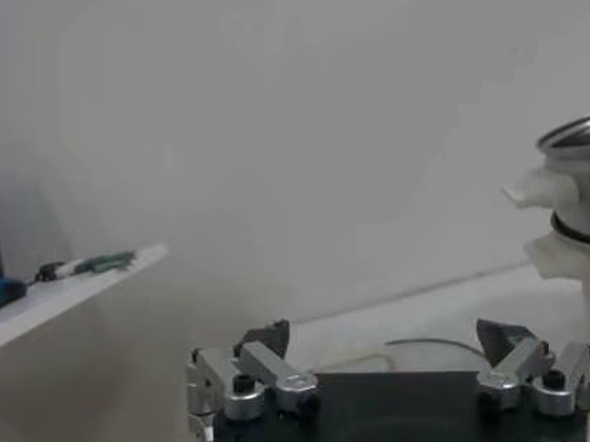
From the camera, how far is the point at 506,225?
69.6cm

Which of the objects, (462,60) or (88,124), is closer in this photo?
(462,60)

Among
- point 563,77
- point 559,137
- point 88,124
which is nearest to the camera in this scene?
point 559,137

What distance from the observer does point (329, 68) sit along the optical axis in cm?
70.8

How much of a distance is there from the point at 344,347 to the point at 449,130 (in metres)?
0.36

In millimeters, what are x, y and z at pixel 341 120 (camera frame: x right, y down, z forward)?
(74, -156, 719)

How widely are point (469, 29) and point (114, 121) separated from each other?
1.897ft

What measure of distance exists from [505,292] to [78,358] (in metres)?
0.76

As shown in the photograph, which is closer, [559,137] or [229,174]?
[559,137]

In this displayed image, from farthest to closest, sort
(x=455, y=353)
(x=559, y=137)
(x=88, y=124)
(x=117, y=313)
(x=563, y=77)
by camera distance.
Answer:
(x=117, y=313) > (x=88, y=124) > (x=563, y=77) > (x=455, y=353) > (x=559, y=137)

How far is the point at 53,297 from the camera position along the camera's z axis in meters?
0.53

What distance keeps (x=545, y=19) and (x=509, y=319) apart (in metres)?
0.43

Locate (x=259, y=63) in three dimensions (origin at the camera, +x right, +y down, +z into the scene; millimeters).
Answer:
(-52, -242, 731)

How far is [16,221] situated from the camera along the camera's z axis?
0.88 m

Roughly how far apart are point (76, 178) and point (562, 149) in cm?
76.7

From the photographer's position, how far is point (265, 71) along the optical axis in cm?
73.1

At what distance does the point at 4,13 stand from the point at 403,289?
0.78 meters

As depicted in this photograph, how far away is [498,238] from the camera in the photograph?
703mm

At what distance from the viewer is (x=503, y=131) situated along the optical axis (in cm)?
66.6

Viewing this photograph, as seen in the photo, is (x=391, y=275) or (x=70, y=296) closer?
(x=70, y=296)

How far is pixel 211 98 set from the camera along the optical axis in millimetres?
760

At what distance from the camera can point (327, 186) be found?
29.38 inches

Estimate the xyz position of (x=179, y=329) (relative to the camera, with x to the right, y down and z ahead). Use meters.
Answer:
(-0.199, 0.190, 0.858)
